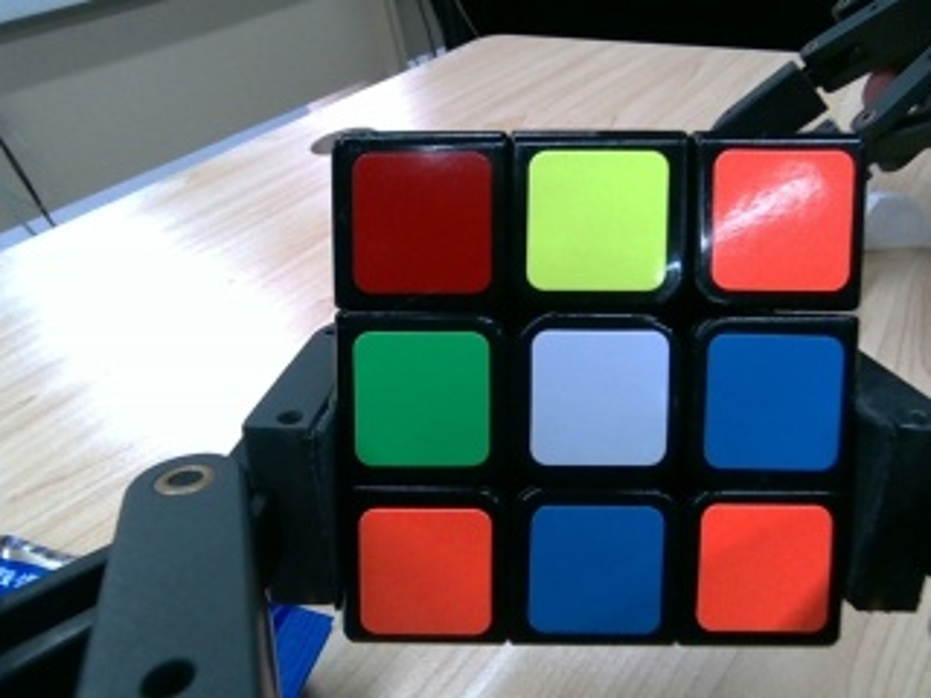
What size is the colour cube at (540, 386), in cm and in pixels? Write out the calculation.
Real size ≈ 6.0 cm
Endpoints: (338, 386), (850, 386)
Size in pixels = 850 − 338 = 512 px
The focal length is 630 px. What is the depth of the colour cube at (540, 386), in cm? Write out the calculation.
Distance from the camera = focal length × real size / size in pixels = 630 × 6.0 / 512 = 7.4 cm
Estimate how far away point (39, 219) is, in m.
1.34
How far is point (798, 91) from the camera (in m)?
0.25
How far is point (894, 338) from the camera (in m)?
0.22
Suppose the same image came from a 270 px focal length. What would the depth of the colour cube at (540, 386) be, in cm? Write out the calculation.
Distance from the camera = focal length × real size / size in pixels = 270 × 6.0 / 512 = 3.2 cm
